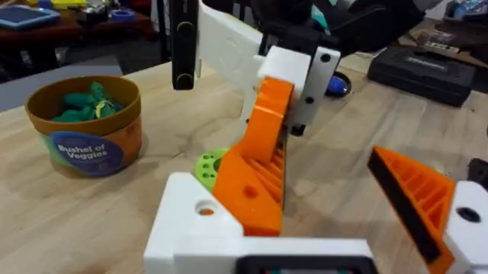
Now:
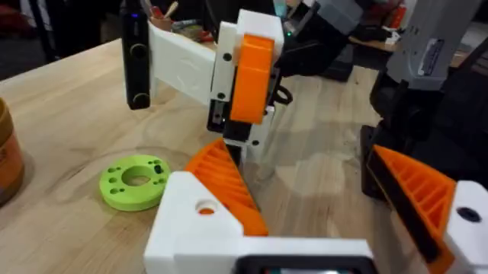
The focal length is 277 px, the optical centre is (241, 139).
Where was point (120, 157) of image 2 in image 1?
[214, 147]
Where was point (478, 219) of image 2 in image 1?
on the gripper
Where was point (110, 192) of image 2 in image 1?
[203, 175]
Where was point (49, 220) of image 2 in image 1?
[153, 189]
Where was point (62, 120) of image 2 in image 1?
[172, 110]
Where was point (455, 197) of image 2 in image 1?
on the gripper
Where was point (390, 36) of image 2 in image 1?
out of view
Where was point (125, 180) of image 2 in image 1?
[215, 168]
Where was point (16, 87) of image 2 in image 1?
[142, 79]
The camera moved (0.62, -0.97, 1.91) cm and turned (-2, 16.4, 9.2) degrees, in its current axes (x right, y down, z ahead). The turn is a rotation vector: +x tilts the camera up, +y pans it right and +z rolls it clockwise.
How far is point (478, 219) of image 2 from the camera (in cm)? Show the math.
Same point in image 1: it moves with the camera, so can't triangulate
Depth ~ 10.4 cm
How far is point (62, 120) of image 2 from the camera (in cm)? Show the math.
Same point in image 1: (172, 110)
Lens distortion: small
Without the rotation = (172, 110) rotated by (2, -16.4, -9.2) degrees = (73, 116)
Parallax in x = 73 - 62 = 11 px
Pixels from centre = 73 - 241 = -168 px
Depth = (focal length * move right - pixels from centre * move ahead) / parallax = (277 * 0.62 - (-168) * 1.91) / 11 = (171.74 - (-320.88)) / 11 = 492.62 / 11 = 44.8 cm
